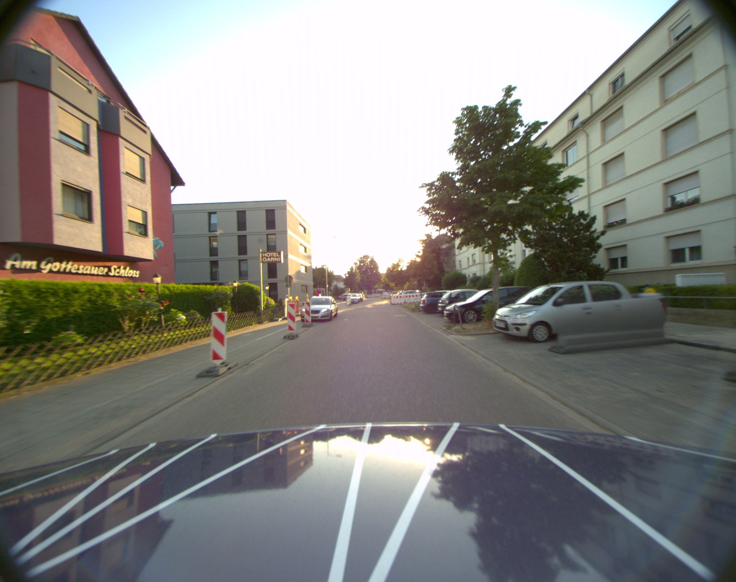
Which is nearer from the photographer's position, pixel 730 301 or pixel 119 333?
pixel 730 301

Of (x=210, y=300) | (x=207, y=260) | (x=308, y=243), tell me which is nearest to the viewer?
(x=210, y=300)

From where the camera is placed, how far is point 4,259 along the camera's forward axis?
8.97m

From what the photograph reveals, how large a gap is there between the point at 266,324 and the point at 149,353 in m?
7.41

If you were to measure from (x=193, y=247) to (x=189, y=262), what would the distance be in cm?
186

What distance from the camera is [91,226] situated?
10.6 metres

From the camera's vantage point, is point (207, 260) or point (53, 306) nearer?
point (53, 306)

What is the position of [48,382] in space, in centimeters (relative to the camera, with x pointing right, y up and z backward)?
(-601, -166, -484)

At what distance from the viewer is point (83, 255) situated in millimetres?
10933

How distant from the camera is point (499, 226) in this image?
9.49 m

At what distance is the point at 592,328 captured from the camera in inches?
226

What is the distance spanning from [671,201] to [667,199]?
0.39m

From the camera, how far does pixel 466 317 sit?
11034 mm

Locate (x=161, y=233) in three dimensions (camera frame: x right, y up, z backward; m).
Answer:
(-12.88, 3.72, -15.99)

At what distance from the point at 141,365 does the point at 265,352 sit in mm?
2938

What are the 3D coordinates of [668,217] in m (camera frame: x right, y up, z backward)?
(16.61, 4.21, -14.35)

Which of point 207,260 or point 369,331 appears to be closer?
point 369,331

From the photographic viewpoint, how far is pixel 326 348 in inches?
312

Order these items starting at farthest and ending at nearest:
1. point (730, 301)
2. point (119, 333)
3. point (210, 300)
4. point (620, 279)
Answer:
point (620, 279) → point (210, 300) → point (119, 333) → point (730, 301)

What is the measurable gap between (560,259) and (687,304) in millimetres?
10285

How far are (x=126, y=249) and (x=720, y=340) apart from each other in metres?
21.1

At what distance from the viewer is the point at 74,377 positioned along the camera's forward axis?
17.3 feet

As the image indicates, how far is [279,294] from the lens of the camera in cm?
3050
